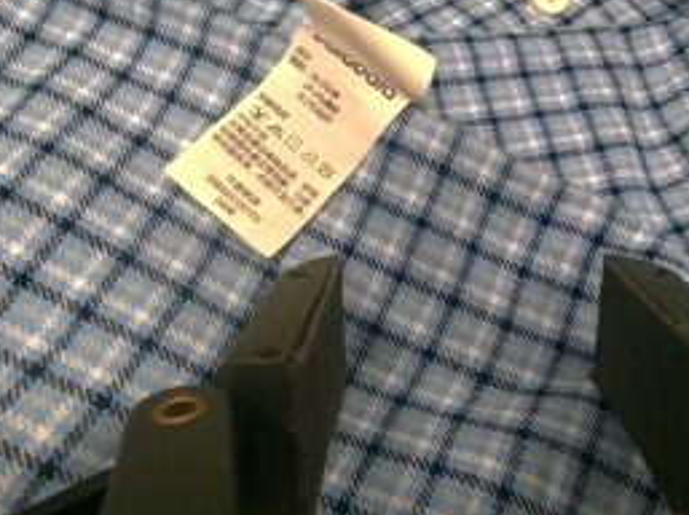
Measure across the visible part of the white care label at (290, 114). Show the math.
Actual span: about 2.9 cm
Edge pixels: (254, 87), (358, 164)
Apparent span = sqrt((358 - 254)^2 + (164 - 87)^2) = 129 px
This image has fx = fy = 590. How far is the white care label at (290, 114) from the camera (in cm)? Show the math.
Depth = focal length * actual span / apparent span = 590 * 2.9 / 129 = 13.3 cm
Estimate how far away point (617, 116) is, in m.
0.14
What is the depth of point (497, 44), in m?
0.14
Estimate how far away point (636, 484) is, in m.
0.10
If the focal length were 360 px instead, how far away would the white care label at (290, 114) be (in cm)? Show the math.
Depth = focal length * actual span / apparent span = 360 * 2.9 / 129 = 8.1 cm
